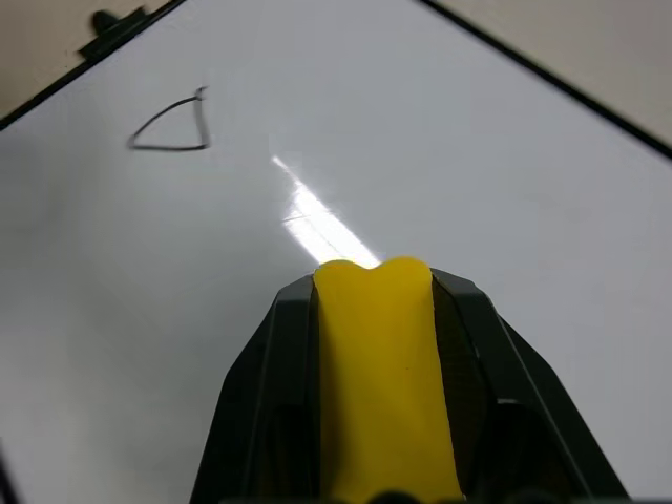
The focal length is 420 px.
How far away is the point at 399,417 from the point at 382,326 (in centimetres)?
1.9

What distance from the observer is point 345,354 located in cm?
8.6

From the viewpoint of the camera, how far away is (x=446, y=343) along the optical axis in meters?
0.080

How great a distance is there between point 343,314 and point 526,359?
0.037 metres

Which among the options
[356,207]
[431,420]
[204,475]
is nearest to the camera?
[204,475]

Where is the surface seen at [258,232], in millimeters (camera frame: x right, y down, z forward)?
(-28, -8, 161)

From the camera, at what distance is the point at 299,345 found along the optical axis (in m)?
0.068

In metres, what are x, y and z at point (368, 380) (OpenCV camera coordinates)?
(0.007, 0.026, 0.083)

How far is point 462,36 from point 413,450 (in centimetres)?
17.3

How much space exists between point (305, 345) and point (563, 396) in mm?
41

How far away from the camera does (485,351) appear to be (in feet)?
0.216

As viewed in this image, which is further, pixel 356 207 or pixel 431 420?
pixel 356 207

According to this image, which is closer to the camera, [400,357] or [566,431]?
[566,431]

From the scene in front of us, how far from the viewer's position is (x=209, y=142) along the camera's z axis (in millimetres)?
180

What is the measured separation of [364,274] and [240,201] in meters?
0.088

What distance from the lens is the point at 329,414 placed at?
80 millimetres

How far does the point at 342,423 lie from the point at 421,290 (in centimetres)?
3.3

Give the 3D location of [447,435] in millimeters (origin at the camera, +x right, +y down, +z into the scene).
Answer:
(22, 34, 77)

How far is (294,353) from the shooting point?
0.067 meters

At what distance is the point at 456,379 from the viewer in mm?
73

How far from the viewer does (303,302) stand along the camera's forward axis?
7.9 cm

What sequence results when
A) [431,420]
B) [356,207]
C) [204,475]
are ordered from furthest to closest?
[356,207], [431,420], [204,475]

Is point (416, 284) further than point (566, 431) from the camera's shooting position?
Yes
